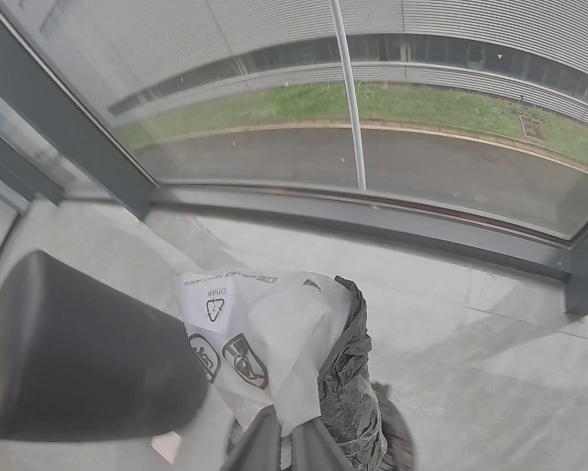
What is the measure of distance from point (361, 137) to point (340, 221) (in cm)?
21.8

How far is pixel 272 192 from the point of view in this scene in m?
0.75

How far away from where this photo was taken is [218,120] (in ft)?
1.89

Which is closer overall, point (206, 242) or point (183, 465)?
point (183, 465)

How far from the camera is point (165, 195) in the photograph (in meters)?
0.94

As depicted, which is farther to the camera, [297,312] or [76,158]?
[76,158]

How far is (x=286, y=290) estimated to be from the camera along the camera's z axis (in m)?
0.09

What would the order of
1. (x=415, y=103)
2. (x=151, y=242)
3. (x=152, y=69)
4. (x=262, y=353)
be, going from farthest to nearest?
(x=151, y=242) → (x=152, y=69) → (x=415, y=103) → (x=262, y=353)

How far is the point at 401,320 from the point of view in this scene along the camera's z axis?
1.651 feet

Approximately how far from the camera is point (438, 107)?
0.37 metres

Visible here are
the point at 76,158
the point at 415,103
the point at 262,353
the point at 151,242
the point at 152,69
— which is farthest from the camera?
the point at 151,242

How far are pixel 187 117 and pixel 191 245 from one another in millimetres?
406

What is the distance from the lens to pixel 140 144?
30.00 inches

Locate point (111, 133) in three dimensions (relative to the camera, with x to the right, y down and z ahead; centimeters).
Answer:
(-64.4, -39.0, 74.9)

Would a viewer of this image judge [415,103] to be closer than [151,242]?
Yes

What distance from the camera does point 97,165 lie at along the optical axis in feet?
2.45

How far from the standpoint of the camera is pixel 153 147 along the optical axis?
29.79 inches

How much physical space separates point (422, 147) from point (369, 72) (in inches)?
6.82

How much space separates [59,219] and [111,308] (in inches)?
72.98

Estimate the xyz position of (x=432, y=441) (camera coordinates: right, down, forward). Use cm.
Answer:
(28.1, 38.6, 34.9)

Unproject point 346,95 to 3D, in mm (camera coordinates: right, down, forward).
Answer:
(95, -251, 421)

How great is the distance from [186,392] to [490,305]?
27.50 inches

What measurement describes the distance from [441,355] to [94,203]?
183.0cm
